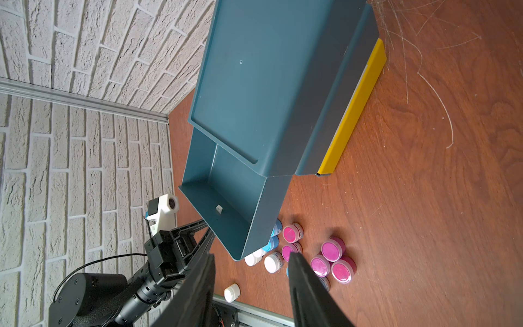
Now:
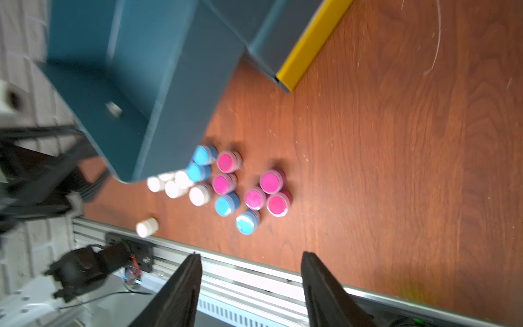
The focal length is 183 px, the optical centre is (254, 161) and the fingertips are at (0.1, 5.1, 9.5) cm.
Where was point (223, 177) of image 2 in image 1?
[289, 247]
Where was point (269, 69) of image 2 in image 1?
[311, 172]
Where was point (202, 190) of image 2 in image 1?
[273, 258]
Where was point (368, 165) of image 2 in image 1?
[421, 230]
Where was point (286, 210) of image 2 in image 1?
[350, 276]
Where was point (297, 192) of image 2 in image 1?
[359, 258]
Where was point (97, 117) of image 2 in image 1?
[211, 215]
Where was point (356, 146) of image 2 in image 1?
[404, 213]
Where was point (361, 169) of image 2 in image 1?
[415, 234]
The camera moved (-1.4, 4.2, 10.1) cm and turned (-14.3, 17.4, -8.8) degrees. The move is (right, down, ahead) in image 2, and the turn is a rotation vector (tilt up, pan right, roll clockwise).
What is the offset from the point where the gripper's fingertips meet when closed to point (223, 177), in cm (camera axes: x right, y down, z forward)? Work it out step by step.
In image 1: (289, 247)
Lens distortion: small, but non-square pixels can throw off triangulation
Estimated depth ≈ 31.7 cm
Right of the camera ≈ -5.3 cm
Down from the camera ≈ 2.6 cm
From the fingertips = (right, down, depth) - fingertips = (-5.3, 2.6, 31.7) - (0.1, 5.1, 9.5) = (-5.4, -2.5, 22.2) cm
Would the fingertips close on that exact spot? no
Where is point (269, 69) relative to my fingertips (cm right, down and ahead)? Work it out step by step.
In image 1: (311, 172)
Lens distortion: small, but non-square pixels can throw off triangulation
Estimated depth ≈ 19.7 cm
Right of the camera ≈ 1.6 cm
Down from the camera ≈ -9.2 cm
From the fingertips = (right, down, depth) - fingertips = (1.6, -9.2, 19.7) - (0.1, 5.1, 9.5) = (1.5, -14.3, 10.2) cm
Would the fingertips close on that exact spot? no
